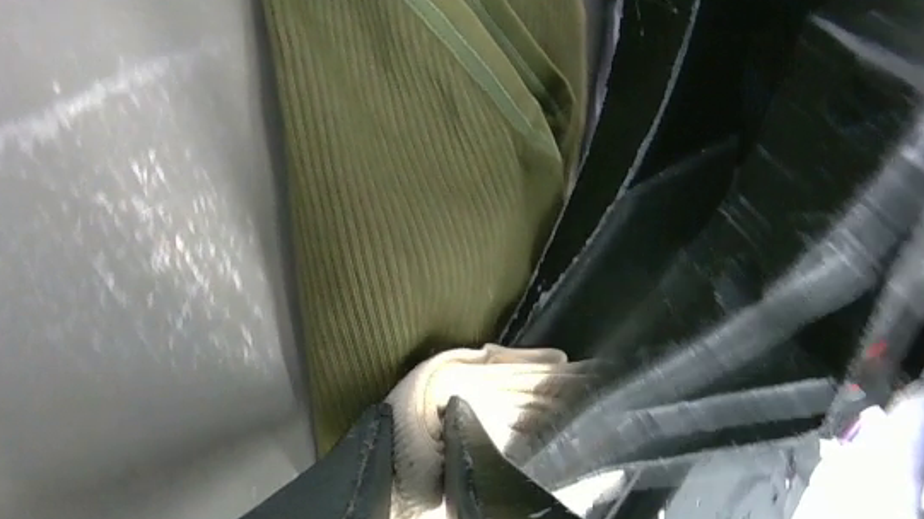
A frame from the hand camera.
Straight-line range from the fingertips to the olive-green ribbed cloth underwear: 8.7 centimetres.
